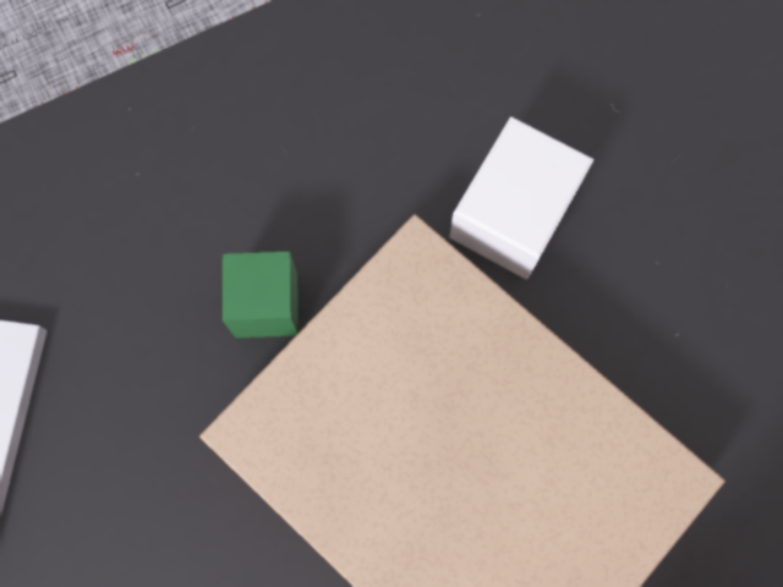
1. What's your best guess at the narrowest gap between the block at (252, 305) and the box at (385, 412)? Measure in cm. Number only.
0.7
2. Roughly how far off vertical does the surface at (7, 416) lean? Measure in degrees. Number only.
89
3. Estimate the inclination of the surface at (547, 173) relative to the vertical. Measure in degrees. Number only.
90
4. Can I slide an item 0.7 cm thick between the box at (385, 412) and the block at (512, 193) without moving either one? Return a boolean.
true
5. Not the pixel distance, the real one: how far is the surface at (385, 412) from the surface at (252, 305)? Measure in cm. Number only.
7.4
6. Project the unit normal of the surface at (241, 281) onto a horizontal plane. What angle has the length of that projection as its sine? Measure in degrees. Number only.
0
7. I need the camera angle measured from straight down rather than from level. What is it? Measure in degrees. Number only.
15
